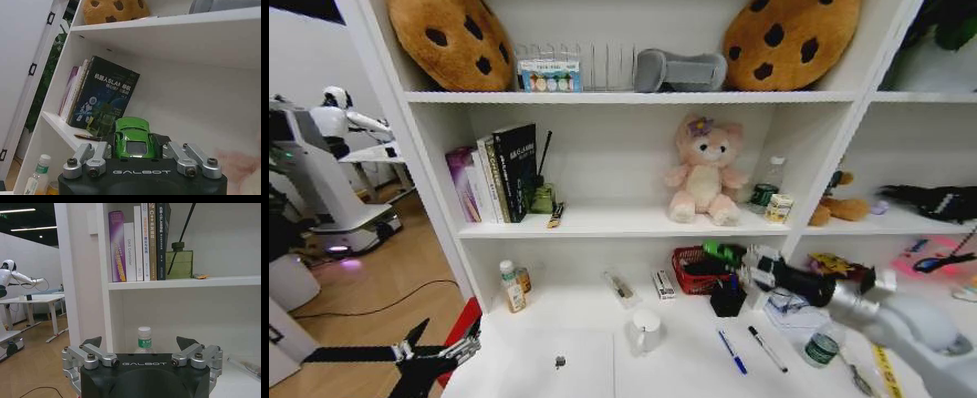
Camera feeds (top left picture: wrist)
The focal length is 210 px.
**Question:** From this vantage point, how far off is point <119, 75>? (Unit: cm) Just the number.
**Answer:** 76.2

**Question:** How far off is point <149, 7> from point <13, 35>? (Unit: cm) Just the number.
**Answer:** 163.7

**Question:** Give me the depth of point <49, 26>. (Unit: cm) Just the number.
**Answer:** 210.0

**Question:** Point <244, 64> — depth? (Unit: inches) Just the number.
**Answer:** 18.8

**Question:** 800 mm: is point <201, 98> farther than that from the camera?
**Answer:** No.

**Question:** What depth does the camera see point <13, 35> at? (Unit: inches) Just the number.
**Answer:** 76.6

